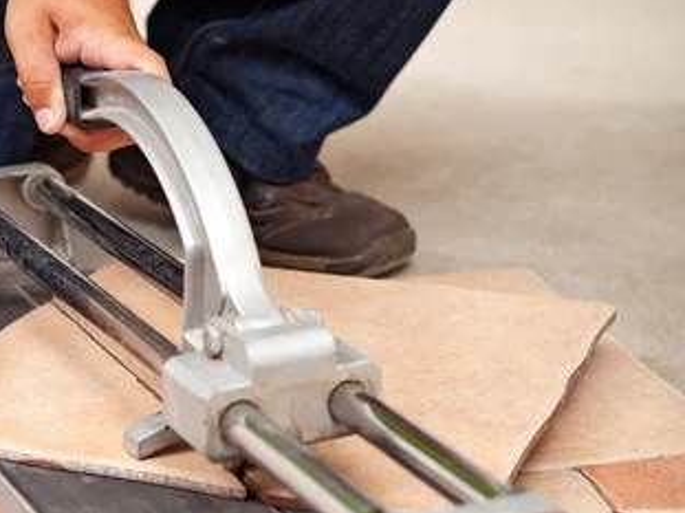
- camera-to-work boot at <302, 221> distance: 2.04 m
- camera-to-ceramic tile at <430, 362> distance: 1.69 m
